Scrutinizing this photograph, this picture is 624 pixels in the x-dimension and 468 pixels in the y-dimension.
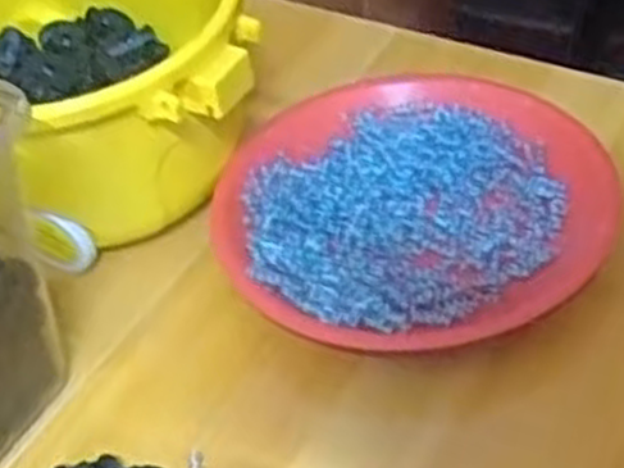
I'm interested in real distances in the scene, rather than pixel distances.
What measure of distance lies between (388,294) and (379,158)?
3.56 inches

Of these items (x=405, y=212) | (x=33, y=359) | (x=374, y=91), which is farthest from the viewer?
(x=374, y=91)

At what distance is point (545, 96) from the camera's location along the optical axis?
0.545 metres

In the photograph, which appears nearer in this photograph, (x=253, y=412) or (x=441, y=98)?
(x=253, y=412)

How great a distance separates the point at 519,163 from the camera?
52.6 centimetres

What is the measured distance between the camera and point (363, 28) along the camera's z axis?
65.8 centimetres

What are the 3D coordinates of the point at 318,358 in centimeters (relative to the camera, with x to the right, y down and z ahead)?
(0.3, 5.8, 46.5)

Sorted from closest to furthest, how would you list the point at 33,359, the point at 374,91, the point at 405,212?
the point at 33,359, the point at 405,212, the point at 374,91

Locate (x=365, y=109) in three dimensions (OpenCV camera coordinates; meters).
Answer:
(0.030, -0.067, 0.554)

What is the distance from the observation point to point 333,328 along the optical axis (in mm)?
447

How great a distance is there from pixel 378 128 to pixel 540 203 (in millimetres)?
97

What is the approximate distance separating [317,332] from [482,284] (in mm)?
84

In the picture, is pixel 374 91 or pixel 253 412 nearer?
pixel 253 412

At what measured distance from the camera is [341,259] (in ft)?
1.585

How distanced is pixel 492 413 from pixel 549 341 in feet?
0.145

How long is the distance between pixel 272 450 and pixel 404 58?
12.01 inches

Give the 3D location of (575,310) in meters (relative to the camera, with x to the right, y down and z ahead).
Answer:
(0.126, 0.036, 0.468)

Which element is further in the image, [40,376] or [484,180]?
[484,180]

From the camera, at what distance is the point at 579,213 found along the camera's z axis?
47.9 centimetres

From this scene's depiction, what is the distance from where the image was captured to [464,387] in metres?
0.455

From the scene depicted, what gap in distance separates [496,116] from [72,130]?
0.733 feet

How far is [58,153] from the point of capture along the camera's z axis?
0.469 meters

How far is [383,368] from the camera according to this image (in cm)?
45.8
